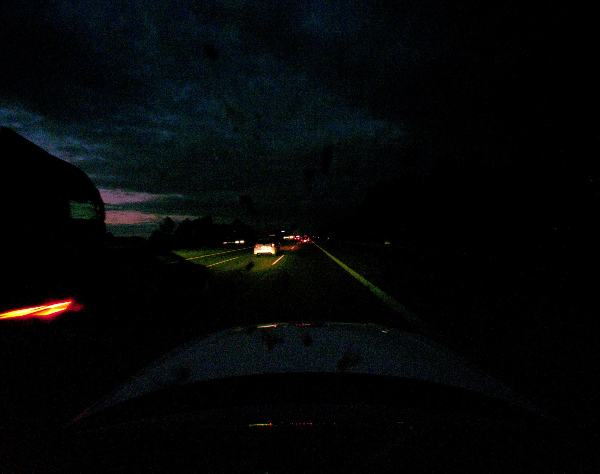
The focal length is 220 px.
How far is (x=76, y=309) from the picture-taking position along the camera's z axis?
2356 millimetres

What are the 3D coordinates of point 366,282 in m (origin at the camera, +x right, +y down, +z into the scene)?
(2.03, 1.52, 7.33)

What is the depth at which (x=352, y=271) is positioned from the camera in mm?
9748

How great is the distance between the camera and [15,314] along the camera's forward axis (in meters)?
1.91

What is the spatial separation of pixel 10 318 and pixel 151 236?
57.4m

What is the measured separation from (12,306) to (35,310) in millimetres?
145

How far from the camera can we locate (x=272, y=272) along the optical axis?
32.1ft

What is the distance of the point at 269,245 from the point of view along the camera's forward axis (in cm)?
1653

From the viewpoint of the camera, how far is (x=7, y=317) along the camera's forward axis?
1821 millimetres

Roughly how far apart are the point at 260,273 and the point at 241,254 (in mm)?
12107

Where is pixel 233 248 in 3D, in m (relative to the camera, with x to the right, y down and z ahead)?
(-9.48, 1.68, 30.28)

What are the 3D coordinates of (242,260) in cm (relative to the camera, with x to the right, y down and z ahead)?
(-433, 170, 1572)

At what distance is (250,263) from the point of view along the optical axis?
13.3 metres

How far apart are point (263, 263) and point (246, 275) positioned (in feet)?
14.4

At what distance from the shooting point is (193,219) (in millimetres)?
67352

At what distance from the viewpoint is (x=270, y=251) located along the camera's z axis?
1637 cm
